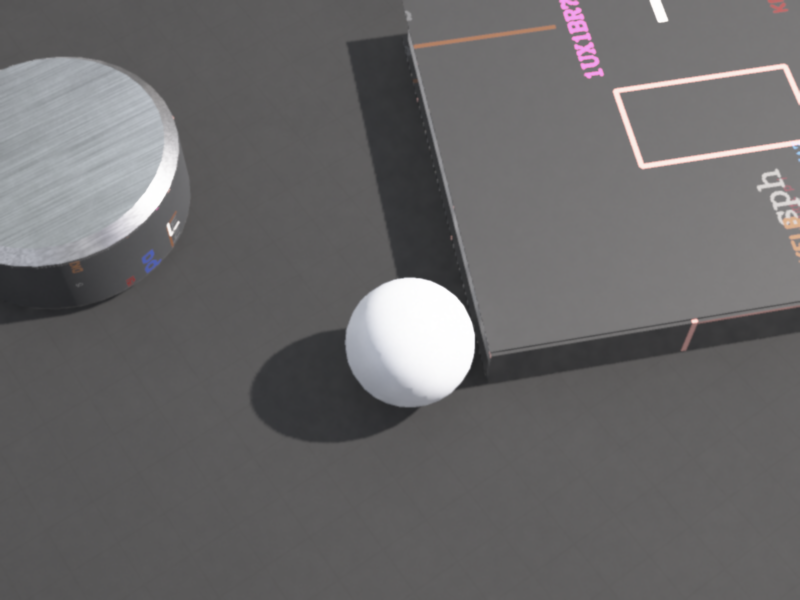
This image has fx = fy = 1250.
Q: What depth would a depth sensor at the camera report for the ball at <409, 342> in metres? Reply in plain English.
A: Approximately 0.367 m.
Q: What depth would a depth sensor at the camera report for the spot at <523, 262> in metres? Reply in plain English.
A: Approximately 0.401 m.
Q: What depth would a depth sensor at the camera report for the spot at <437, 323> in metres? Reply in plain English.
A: Approximately 0.370 m.
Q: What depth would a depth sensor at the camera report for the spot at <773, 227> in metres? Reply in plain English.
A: Approximately 0.408 m.
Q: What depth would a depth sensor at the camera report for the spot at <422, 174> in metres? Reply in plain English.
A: Approximately 0.443 m.
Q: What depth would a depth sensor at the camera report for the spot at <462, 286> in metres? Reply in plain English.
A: Approximately 0.420 m.
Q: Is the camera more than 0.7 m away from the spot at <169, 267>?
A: no
